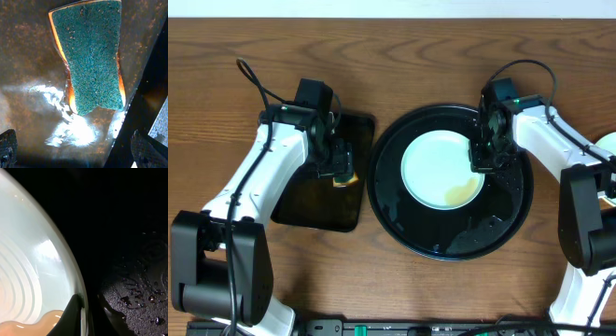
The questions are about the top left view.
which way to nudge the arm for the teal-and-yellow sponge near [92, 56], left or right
Right

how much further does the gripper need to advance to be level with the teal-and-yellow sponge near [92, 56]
4.3 cm

